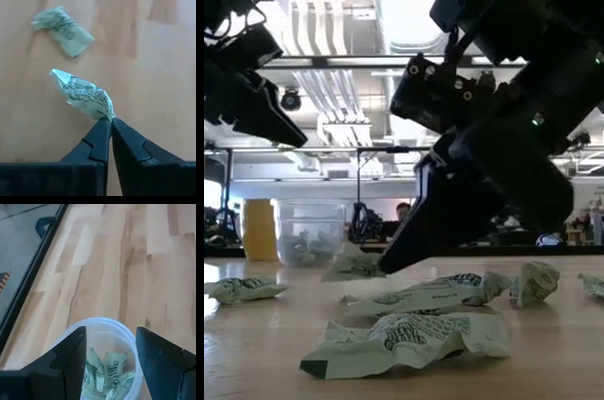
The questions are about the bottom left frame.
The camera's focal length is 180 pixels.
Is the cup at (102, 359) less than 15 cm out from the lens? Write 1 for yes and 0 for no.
0

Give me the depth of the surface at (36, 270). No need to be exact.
Around 45 cm

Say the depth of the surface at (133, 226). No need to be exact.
Around 42 cm

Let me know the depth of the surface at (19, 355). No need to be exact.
Around 32 cm

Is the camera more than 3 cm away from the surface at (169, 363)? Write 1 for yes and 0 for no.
1

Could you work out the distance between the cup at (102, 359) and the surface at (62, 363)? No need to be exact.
Around 21 cm

